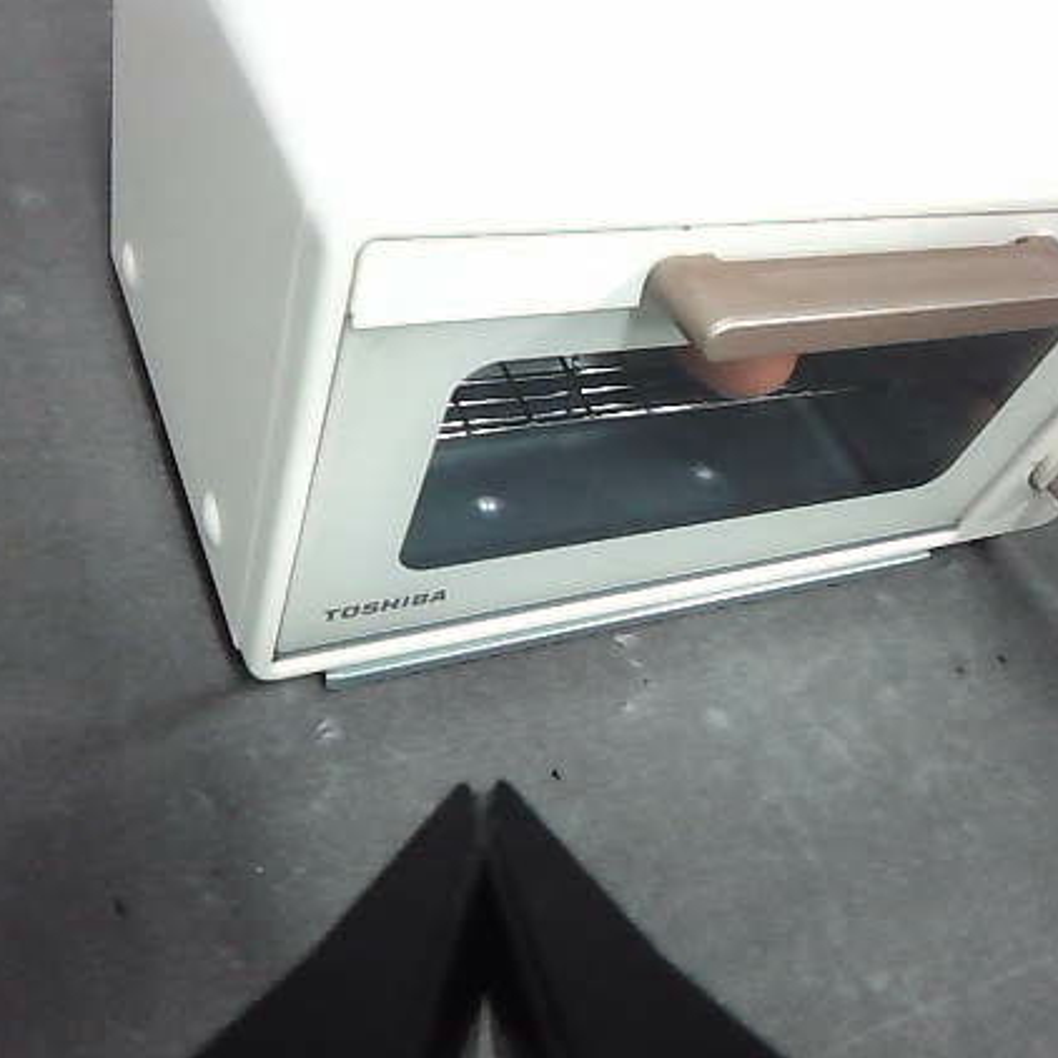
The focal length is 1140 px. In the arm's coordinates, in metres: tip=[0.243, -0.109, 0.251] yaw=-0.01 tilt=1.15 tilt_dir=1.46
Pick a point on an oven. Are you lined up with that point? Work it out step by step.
Oven: at (670, 91)
Spot straight below the gripper: below the picture
Error right in the picture ≈ 0.048 m
Error up in the picture ≈ 0.214 m
Picture right, in the arm's axes = (cos(yaw), sin(yaw)) = (cos(-0.01), sin(-0.01)) = (1.000, -0.010)
Picture up, in the arm's axes = (-sin(yaw), cos(yaw)) = (0.010, 1.000)
Move = error right × picture right + error up × picture up = 0.048 × (1.000, -0.010) + 0.214 × (0.010, 1.000) = (0.050, 0.214) m
Goal = tip + move = (0.243, -0.109) + (0.050, 0.214) = (0.293, 0.105) m
Distance to move = √(0.050² + 0.214²) = 0.220 m
Lined up (within 0.02 m)? 0.220 ≥ 0.02, so no
